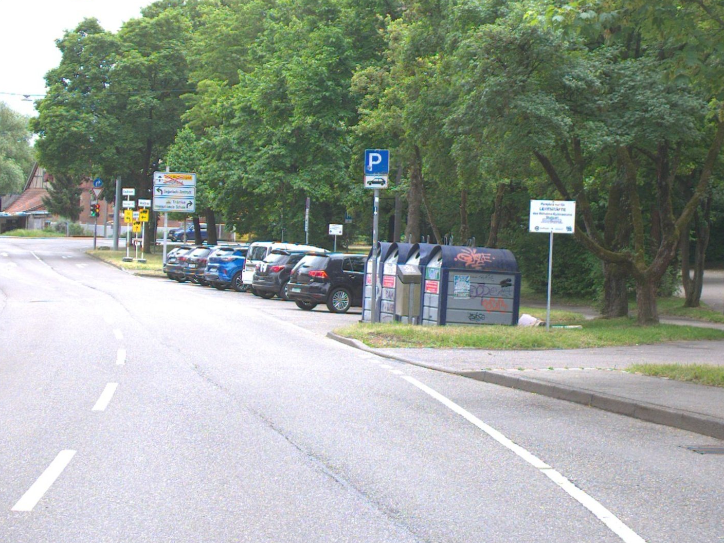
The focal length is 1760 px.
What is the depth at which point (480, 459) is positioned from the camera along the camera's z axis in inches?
502

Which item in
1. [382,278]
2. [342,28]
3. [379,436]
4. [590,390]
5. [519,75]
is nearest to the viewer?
[379,436]

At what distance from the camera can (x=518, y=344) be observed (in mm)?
26293

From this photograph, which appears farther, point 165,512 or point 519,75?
point 519,75

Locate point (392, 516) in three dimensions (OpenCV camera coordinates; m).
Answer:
(0.18, 1.40, 10.17)

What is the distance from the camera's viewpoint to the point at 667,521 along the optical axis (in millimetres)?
10163

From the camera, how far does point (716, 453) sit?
13.6 metres

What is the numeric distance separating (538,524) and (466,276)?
21304 millimetres

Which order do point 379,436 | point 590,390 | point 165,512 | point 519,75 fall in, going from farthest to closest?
point 519,75 → point 590,390 → point 379,436 → point 165,512

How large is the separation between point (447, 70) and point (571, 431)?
23900mm

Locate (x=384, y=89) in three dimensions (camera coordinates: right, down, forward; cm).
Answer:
(64, -510, 4963)

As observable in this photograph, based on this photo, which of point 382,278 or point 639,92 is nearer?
point 639,92

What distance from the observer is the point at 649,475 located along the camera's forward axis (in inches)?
477

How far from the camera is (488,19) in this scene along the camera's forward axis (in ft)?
97.5

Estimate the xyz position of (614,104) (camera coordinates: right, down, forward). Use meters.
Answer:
(4.18, -2.76, 29.31)

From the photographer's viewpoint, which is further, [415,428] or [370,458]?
[415,428]

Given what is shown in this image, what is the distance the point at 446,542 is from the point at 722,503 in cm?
229

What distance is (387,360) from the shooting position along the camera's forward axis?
2371 centimetres

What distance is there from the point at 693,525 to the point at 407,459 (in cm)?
317

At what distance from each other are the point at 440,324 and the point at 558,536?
2241cm

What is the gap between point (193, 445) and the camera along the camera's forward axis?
1373 cm

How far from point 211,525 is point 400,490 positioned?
5.96ft

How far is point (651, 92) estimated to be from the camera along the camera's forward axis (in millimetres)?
29446
